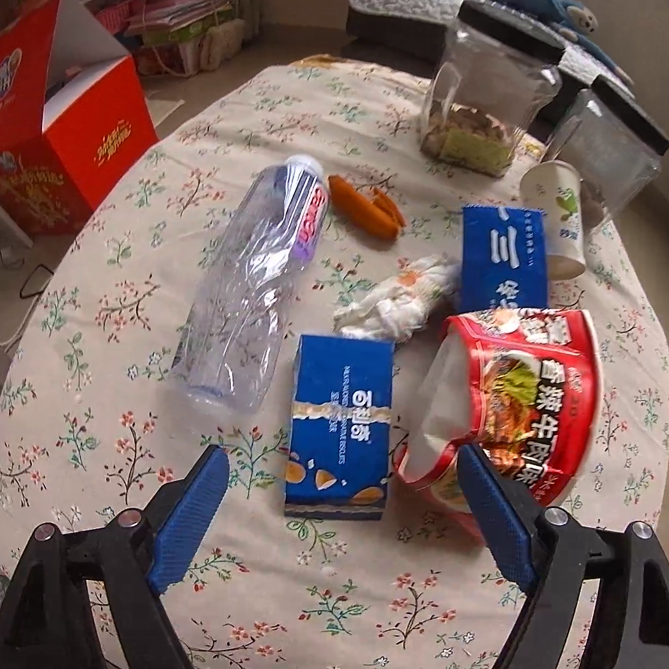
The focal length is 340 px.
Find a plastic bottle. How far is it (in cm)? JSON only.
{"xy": [236, 323], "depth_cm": 15.7}
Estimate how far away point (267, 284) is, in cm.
16.7
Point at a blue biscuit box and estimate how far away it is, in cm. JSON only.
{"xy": [339, 442], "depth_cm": 17.6}
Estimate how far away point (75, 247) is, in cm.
21.3
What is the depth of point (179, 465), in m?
0.179
